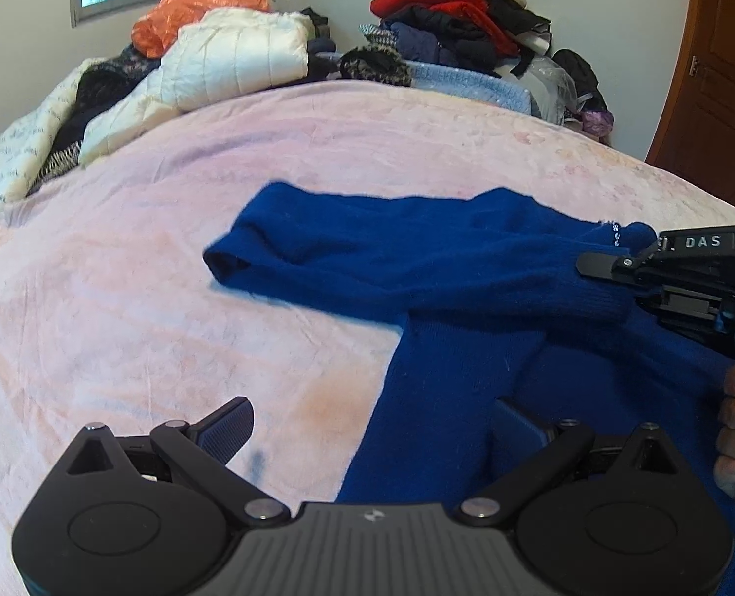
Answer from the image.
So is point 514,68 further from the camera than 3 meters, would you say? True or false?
False
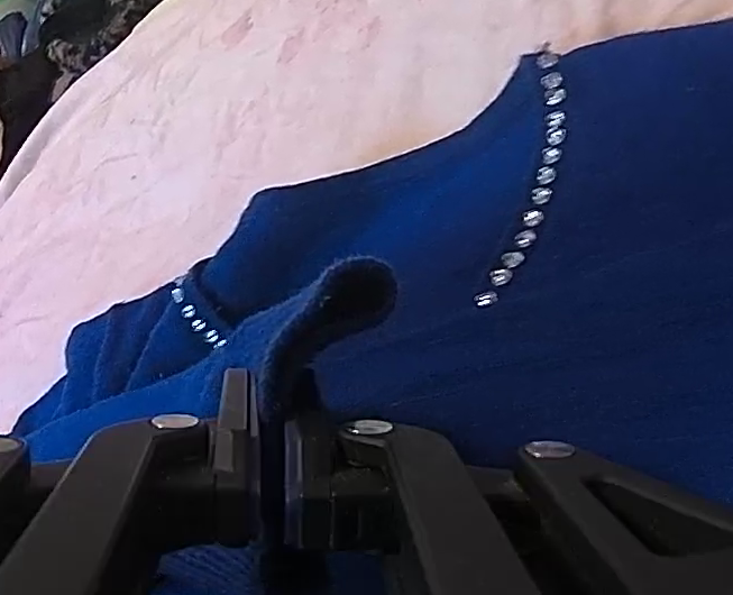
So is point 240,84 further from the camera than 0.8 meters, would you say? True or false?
False
